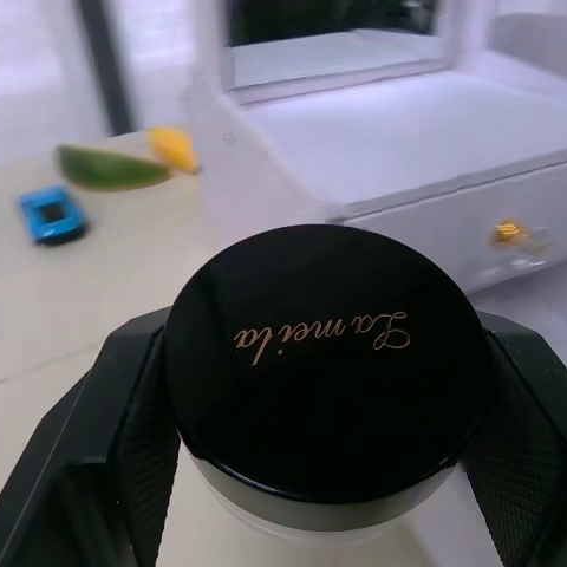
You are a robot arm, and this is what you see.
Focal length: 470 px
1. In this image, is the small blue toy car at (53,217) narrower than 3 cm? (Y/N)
N
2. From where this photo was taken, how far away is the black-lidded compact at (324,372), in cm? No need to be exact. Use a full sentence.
The black-lidded compact at (324,372) sits 7 cm from the camera.
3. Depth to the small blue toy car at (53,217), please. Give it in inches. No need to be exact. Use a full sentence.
The range from the camera to the small blue toy car at (53,217) is 15 in.
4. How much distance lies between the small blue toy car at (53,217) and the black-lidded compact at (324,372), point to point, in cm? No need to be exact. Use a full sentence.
The direct distance between the small blue toy car at (53,217) and the black-lidded compact at (324,372) works out to 37 cm.
